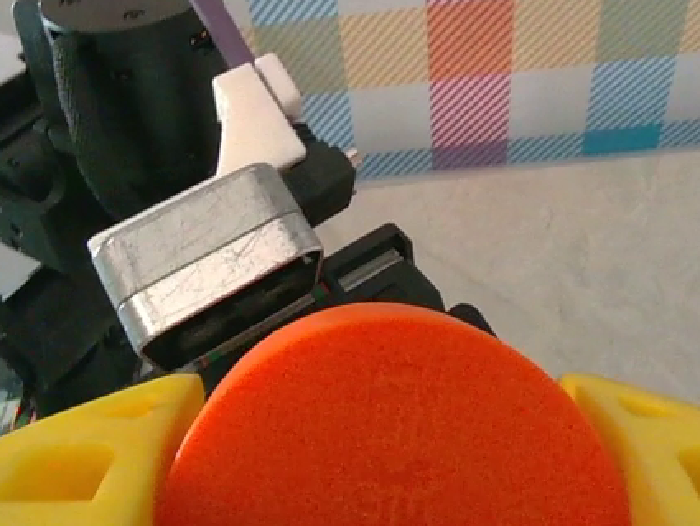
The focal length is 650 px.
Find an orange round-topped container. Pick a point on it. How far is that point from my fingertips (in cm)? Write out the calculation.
Where the fingertips would meet: at (340, 413), depth ≈ 9.3 cm
Orange round-topped container: at (379, 431), depth ≈ 6.4 cm
Ahead = object depth - fingertip depth = 6.4 - 9.3 = -2.9 cm
Right of the fingertips ≈ 0.3 cm
Down from the fingertips ≈ -0.9 cm
Total distance = √(ahead² + right² + down²) = √((-2.9)² + 0.3² + (-0.9)²) = 3.1 cm
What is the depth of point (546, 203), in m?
0.626
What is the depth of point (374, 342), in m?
0.065
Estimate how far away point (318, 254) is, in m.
0.136
